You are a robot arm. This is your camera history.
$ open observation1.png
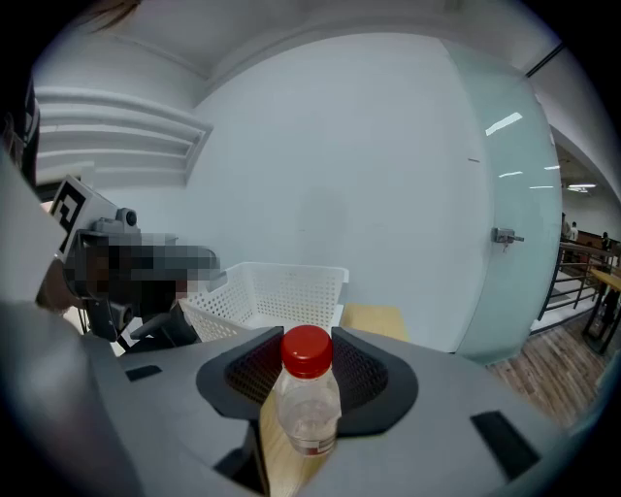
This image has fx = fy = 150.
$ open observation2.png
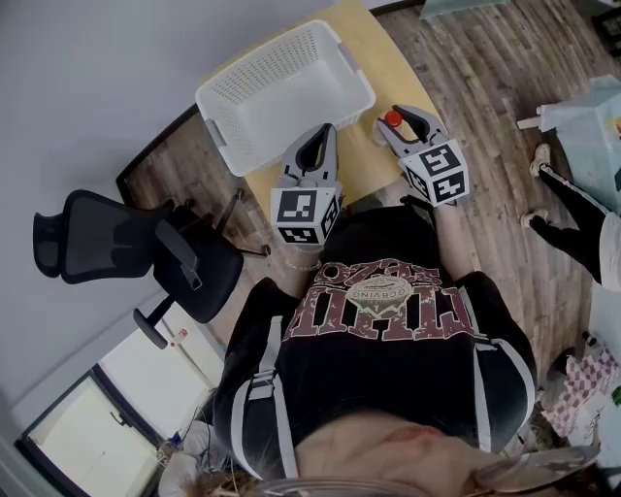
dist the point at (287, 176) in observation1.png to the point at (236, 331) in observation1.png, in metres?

0.880m

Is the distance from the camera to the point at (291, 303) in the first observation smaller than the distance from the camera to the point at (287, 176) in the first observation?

yes

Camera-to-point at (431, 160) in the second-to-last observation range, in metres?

0.568m

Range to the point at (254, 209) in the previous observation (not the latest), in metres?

0.983m

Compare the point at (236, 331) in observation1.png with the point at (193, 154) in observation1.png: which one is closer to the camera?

the point at (236, 331) in observation1.png

